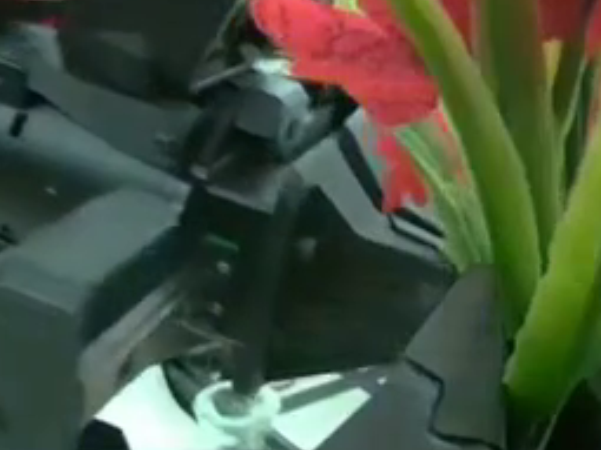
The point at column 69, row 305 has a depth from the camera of 11.7 cm.
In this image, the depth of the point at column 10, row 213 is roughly 19.5 cm.
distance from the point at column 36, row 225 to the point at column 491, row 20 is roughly 14.0 cm
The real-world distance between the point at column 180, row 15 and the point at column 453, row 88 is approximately 10.9 cm.
